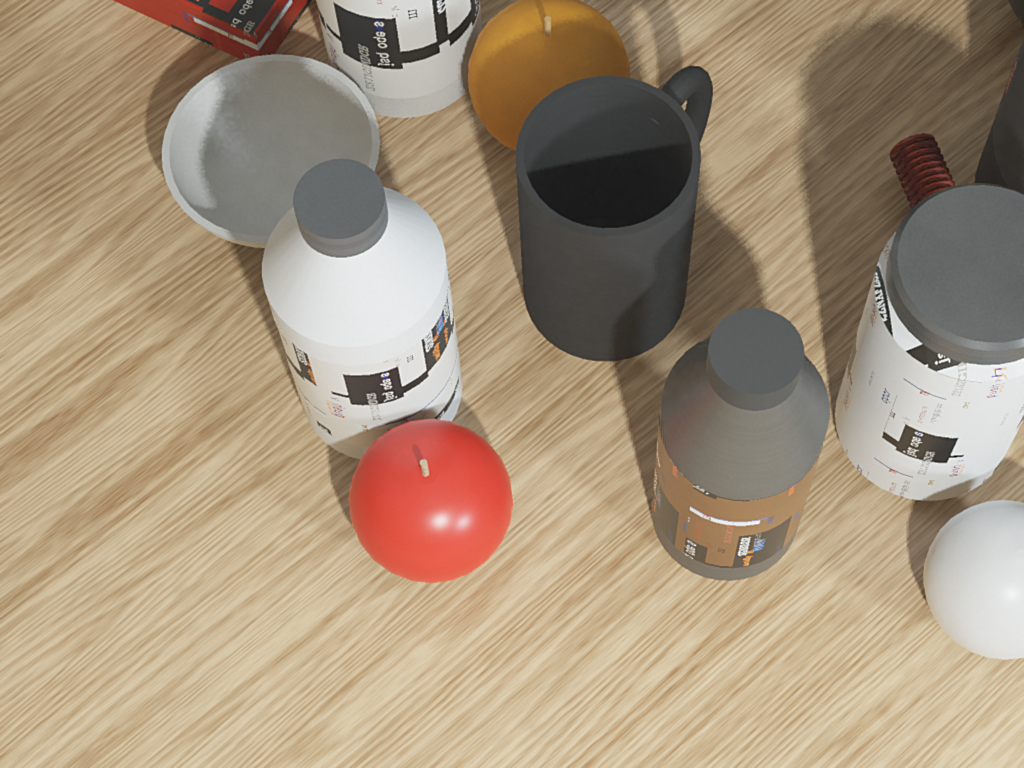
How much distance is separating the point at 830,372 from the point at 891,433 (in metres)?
0.074

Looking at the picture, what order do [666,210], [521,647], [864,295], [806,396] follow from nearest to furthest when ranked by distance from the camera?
[806,396] → [666,210] → [521,647] → [864,295]

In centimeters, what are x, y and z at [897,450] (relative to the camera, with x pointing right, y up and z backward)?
(13.9, -2.4, -70.0)

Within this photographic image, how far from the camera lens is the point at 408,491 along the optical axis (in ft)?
2.259

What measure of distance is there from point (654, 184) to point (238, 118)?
18.1cm

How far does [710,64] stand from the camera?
82.2cm

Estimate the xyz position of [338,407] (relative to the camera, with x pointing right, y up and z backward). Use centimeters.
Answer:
(-6.3, -0.9, -70.9)

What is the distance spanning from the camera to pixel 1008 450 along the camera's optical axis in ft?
2.448

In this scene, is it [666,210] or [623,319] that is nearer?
[666,210]

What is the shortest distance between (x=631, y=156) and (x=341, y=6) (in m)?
0.128

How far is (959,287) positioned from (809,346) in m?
0.145

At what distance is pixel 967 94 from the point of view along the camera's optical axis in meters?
0.812

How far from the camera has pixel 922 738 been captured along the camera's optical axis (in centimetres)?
70.2

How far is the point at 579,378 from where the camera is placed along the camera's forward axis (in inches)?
30.10

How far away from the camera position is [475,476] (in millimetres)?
694

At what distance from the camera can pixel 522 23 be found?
763mm

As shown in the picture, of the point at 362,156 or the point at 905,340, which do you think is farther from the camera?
the point at 362,156
